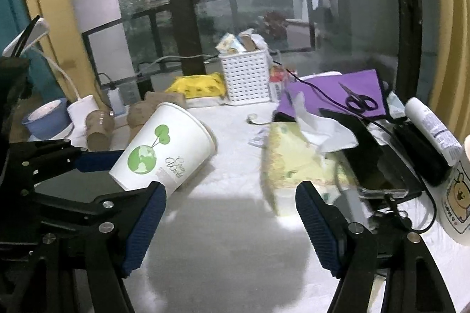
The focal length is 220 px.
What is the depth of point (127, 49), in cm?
61.5
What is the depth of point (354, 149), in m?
0.224
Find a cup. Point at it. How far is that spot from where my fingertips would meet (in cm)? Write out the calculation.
Where the fingertips would meet: pixel (232, 186), depth ≈ 12.9 cm
Cup: pixel (164, 147), depth ≈ 17.2 cm
Forward = object depth − fingertip depth = 17.2 − 12.9 = 4.3 cm
Right of the fingertips ≈ -5.5 cm
Down from the fingertips ≈ -1.9 cm
Distance = √(forward² + right² + down²) = √(4.3² + (-5.5)² + (-1.9)²) = 7.2 cm
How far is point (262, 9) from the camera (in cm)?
59.6
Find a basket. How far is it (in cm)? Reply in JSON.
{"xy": [246, 77], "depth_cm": 45.7}
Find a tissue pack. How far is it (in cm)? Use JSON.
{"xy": [293, 159], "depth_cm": 22.7}
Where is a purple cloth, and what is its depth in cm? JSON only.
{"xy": [332, 86], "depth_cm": 39.6}
